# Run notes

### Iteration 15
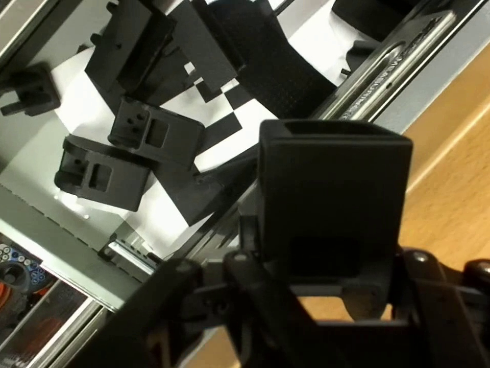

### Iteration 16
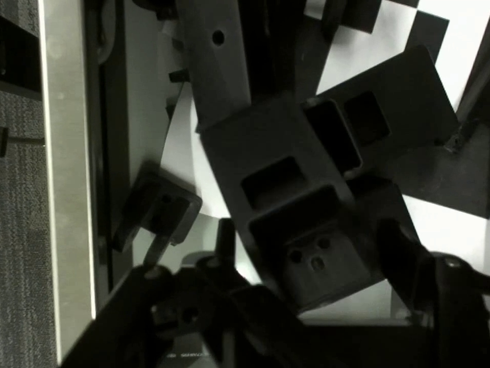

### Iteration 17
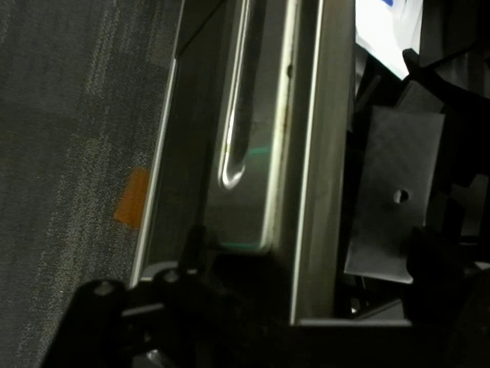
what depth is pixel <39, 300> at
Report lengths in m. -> 0.741m
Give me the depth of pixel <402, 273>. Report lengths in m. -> 0.160m
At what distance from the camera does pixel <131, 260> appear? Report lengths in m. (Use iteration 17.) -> 0.834m
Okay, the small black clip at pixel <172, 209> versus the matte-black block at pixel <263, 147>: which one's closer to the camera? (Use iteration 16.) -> The matte-black block
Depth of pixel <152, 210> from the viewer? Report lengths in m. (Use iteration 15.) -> 0.397m
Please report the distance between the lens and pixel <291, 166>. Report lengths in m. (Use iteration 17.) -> 0.142m
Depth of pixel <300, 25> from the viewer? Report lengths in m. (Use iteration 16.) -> 0.217m
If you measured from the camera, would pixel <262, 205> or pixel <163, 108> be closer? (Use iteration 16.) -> Pixel <262, 205>
